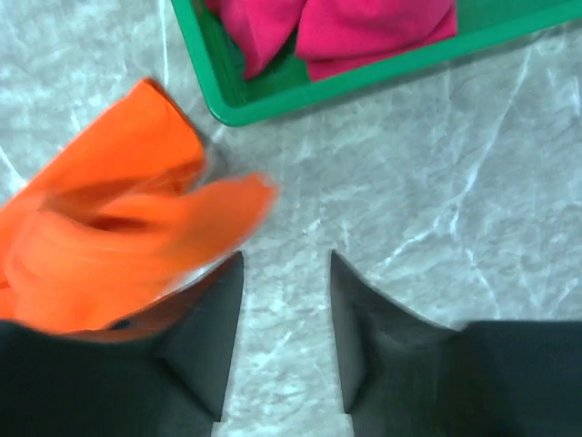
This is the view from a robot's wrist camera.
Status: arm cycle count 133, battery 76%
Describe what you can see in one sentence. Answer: My dark gripper fingers are above a grey marbled surface, with a blurry orange cloth on the left and a green container holding pinkish-red cloth at the top.
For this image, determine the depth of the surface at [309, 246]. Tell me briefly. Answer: Maybe 30.8 cm.
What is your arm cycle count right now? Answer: My arm cycle count is 133.
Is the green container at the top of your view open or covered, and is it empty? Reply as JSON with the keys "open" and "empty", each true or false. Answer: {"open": true, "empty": false}
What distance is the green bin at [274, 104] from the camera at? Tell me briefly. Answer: About 22.5 cm.
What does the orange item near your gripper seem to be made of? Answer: Fabric
